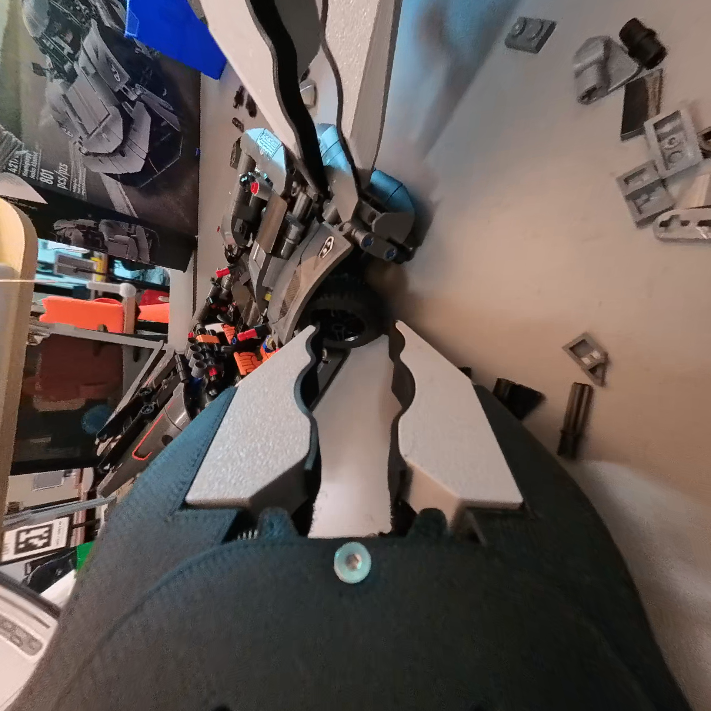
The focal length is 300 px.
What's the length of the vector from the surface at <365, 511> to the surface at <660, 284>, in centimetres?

15.2 centimeters

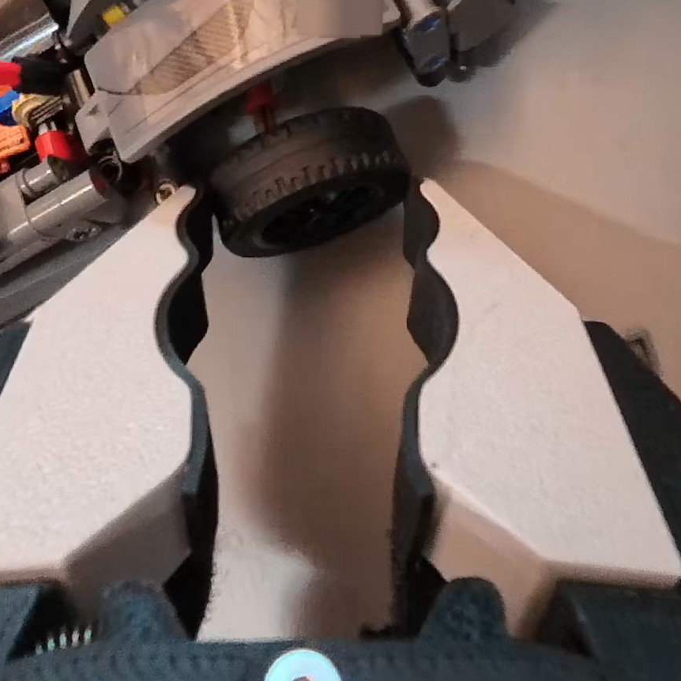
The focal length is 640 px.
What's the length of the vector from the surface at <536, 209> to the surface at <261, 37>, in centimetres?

7.5 centimeters

